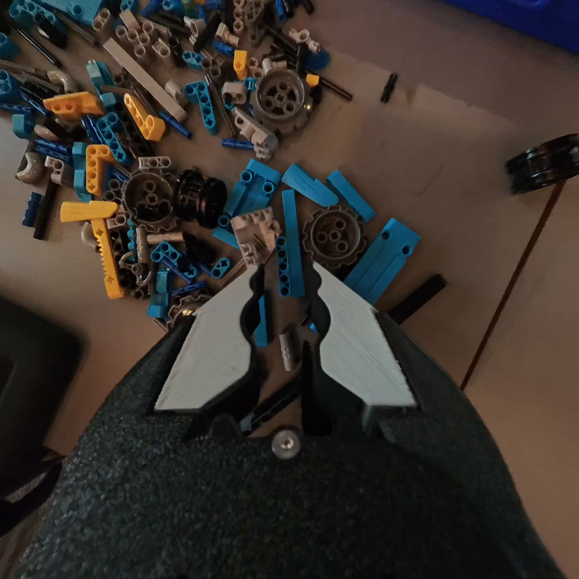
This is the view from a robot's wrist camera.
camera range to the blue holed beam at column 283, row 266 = 16.0 cm
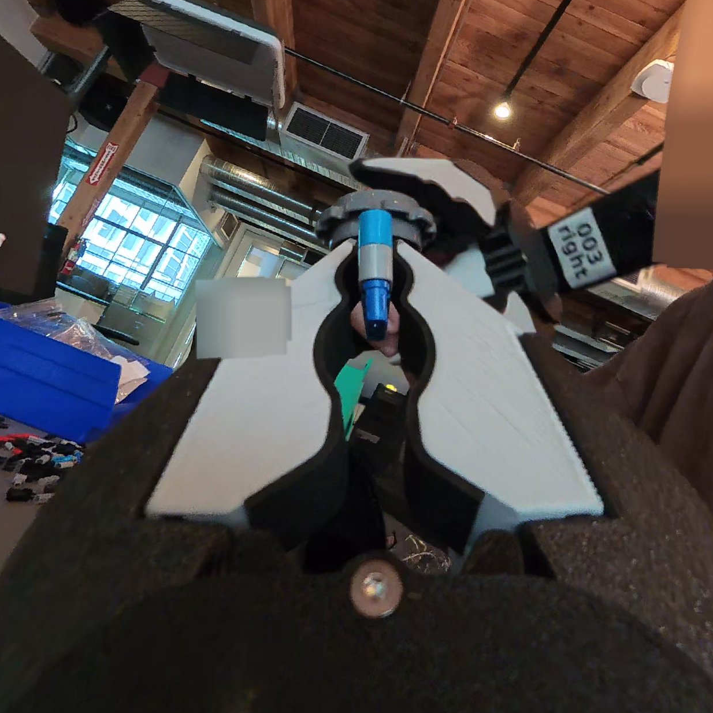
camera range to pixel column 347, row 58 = 355.6 cm
